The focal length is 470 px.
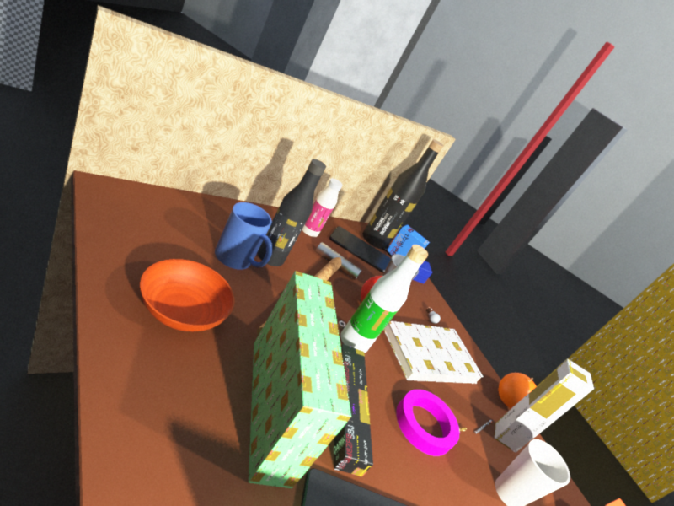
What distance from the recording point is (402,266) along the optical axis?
0.79m

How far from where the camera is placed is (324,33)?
5.173 ft

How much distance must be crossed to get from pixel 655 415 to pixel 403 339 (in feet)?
5.67

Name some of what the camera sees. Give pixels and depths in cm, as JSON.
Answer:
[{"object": "bottle", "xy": [292, 215], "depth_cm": 88.5}, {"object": "phone", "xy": [360, 249], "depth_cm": 115.5}, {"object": "box", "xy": [406, 241], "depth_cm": 119.4}]

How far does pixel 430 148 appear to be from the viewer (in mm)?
1098

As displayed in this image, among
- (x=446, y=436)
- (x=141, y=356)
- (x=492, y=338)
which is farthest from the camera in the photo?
(x=492, y=338)

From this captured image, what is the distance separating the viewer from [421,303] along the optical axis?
43.80 inches

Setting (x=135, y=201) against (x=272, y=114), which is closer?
(x=135, y=201)

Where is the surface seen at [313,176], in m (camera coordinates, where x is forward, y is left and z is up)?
(0.857, 0.042, 0.139)

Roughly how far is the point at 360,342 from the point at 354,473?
242 millimetres

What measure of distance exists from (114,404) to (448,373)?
1.957 ft

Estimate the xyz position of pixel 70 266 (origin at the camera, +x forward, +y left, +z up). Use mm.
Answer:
(1033, 586, -29)

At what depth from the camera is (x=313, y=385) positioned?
1.748ft

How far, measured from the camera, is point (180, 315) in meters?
0.74

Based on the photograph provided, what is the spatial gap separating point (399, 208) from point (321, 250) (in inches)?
9.38

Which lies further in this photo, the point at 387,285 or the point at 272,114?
the point at 272,114

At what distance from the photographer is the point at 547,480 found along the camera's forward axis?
0.70 meters

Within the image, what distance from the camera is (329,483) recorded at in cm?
62.5
